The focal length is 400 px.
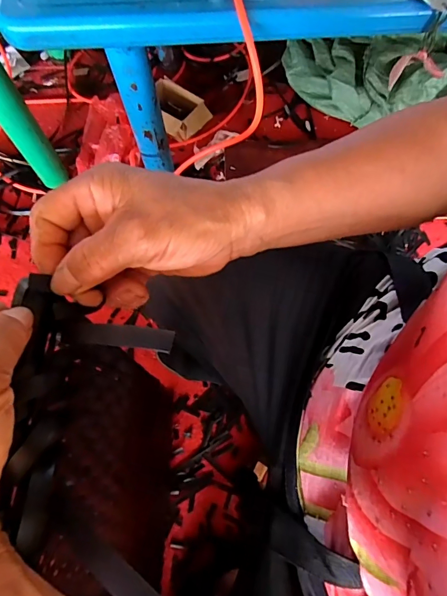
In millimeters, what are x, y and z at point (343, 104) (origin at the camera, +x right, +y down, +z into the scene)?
(296, -481, 935)

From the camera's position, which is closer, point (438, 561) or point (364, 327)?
point (438, 561)

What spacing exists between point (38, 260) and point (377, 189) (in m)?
0.194

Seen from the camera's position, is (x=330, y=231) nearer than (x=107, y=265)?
No

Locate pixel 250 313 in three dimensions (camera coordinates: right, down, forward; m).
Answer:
(0.027, 0.012, 0.400)

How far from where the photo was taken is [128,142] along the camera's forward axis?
86.4cm

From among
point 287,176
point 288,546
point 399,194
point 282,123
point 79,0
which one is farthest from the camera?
point 282,123

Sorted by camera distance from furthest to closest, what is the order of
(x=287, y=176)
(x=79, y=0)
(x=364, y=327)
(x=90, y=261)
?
(x=79, y=0), (x=364, y=327), (x=287, y=176), (x=90, y=261)

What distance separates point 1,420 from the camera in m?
0.141

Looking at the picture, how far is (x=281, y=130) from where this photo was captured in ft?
3.199

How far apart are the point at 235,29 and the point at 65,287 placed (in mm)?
402

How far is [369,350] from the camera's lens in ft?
1.110

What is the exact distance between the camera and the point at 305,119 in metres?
0.985

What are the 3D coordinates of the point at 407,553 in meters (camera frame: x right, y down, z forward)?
(0.092, 0.126, 0.213)

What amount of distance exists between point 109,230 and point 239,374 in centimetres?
25.3

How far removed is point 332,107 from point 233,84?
27.9 cm

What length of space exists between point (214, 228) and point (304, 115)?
37.03 inches

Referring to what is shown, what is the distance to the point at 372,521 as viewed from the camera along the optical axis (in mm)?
231

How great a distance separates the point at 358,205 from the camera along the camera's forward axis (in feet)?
0.768

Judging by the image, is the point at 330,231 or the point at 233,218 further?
the point at 330,231

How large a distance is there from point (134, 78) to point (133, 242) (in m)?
0.507

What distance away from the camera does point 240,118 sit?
1.038 metres

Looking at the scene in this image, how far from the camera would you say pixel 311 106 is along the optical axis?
3.299 feet
